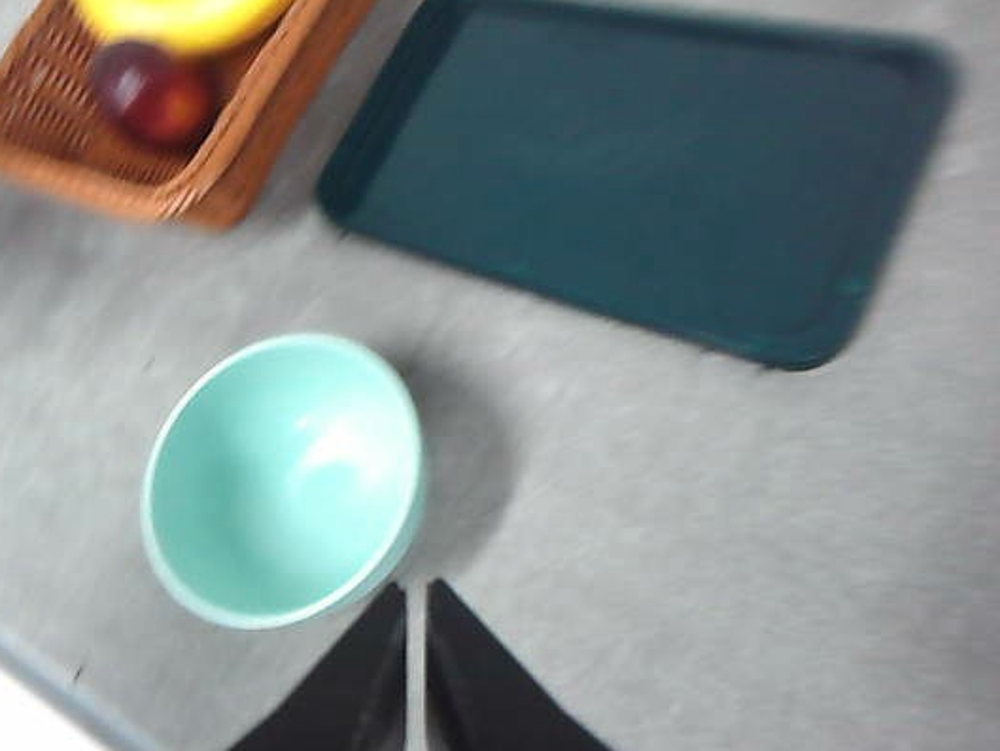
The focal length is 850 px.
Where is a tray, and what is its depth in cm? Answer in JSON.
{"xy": [641, 161], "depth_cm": 39.1}
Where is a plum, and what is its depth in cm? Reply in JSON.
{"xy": [152, 89], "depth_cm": 44.0}
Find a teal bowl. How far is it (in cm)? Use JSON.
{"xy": [284, 475], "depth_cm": 38.7}
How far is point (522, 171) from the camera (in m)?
0.411
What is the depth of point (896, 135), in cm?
35.5
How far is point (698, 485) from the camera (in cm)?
33.2
